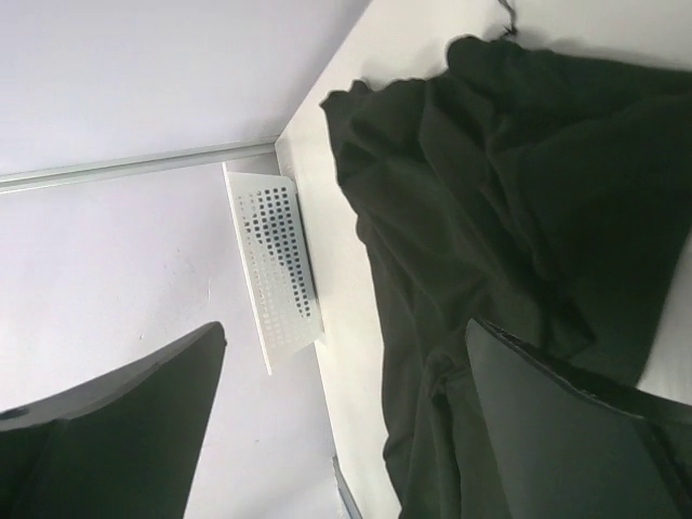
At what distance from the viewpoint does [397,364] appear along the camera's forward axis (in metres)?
0.34

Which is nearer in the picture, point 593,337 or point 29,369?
point 593,337

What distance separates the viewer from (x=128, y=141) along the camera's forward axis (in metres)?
0.64

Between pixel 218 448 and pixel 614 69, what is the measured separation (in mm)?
1004

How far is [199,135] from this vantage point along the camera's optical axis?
688mm

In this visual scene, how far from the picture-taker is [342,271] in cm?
53.0

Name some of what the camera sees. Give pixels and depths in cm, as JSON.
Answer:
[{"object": "basket", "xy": [276, 260], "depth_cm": 67.1}]

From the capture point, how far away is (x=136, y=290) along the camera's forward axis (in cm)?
84.2

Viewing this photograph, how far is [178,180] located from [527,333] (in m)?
0.81

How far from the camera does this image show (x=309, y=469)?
1026 millimetres

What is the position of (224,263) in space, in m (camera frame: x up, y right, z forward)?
(0.029, -0.255, 0.896)

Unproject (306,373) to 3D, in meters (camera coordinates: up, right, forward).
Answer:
(-0.228, -0.088, 0.988)

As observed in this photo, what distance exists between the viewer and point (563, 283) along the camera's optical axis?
0.15m

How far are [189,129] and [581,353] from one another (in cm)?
62.5

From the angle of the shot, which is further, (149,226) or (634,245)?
(149,226)

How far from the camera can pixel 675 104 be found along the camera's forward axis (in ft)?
0.35

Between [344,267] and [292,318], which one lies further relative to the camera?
[292,318]

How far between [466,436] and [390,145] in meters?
0.18
